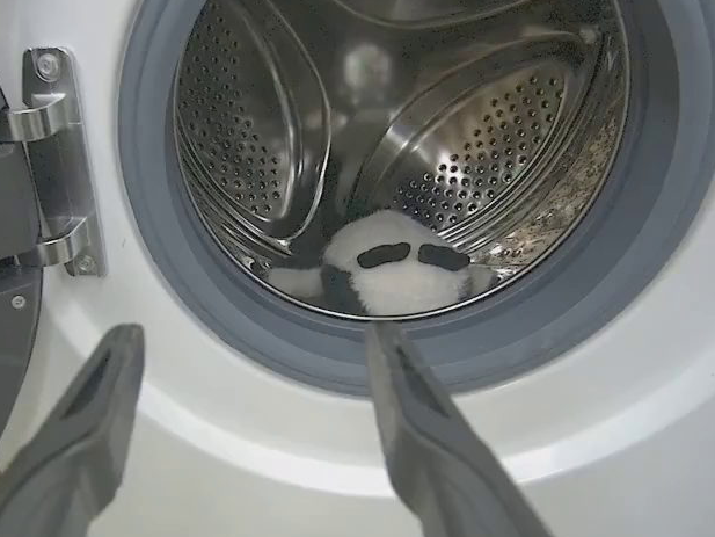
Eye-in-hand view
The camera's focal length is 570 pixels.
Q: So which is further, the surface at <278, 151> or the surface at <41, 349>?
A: surface at <278, 151>
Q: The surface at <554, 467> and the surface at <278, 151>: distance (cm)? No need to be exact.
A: 48
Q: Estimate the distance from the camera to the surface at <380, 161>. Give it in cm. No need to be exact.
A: 74
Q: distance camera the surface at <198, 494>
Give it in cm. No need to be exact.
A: 43
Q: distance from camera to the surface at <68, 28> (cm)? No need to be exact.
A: 30
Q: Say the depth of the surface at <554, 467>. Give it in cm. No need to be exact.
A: 43
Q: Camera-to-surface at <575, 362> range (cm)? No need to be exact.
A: 41
